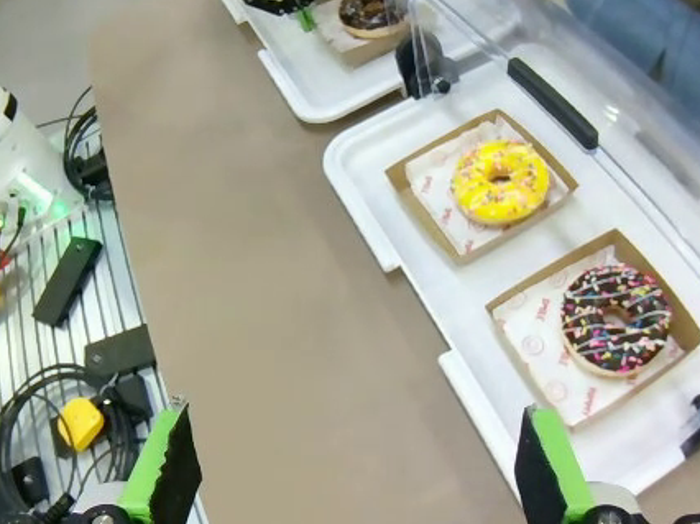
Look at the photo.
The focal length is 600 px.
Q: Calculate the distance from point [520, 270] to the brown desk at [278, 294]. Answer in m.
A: 0.233
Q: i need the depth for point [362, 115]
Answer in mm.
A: 679
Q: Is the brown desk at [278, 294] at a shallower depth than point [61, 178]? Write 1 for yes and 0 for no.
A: 1
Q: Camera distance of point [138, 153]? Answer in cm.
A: 74.8
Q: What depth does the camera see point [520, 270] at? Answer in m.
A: 0.528
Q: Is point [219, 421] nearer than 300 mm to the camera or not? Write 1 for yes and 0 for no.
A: 0
